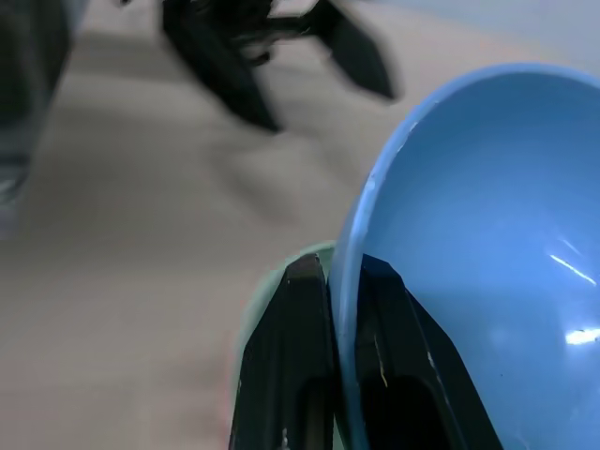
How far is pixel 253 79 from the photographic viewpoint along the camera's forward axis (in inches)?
5.85

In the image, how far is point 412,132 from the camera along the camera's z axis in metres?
0.08

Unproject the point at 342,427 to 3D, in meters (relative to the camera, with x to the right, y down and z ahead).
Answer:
(0.008, 0.034, 0.061)

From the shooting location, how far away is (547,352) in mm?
127

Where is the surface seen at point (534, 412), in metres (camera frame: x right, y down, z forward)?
(0.079, 0.061, 0.119)

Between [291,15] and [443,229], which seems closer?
[443,229]

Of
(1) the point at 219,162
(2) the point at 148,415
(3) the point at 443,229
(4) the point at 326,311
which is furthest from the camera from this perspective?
(1) the point at 219,162

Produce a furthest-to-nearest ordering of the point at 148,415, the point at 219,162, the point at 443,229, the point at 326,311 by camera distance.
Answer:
the point at 219,162
the point at 148,415
the point at 443,229
the point at 326,311

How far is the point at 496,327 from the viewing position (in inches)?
4.92

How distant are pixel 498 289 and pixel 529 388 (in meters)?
0.03

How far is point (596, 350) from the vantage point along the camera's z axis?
0.419 ft

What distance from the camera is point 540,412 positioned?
12.0 cm

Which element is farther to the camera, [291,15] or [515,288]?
[291,15]

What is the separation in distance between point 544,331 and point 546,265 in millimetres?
23

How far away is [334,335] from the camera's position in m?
0.07

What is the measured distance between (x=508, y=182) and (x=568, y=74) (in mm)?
43

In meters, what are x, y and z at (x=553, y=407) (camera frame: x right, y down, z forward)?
(0.086, 0.061, 0.121)

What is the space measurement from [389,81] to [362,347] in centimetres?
16.0

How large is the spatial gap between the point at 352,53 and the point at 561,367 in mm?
166

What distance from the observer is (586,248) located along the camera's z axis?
0.432 ft

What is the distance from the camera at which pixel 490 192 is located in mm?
123

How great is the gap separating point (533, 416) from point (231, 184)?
0.21m

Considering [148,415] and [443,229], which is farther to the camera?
[148,415]
